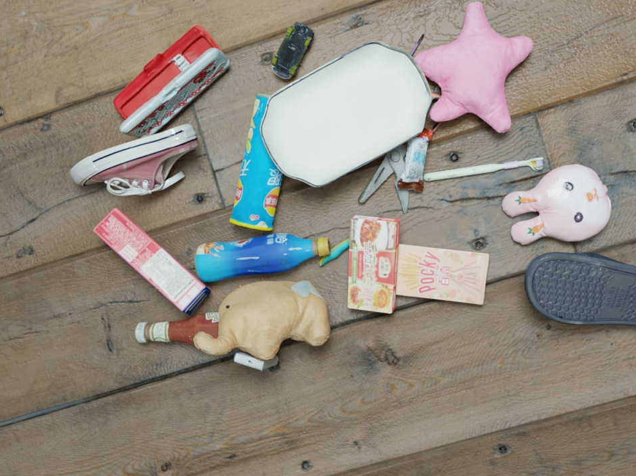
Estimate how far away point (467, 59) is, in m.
0.92
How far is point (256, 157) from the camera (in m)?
0.96
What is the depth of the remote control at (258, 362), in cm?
99.3
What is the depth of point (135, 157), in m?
0.95
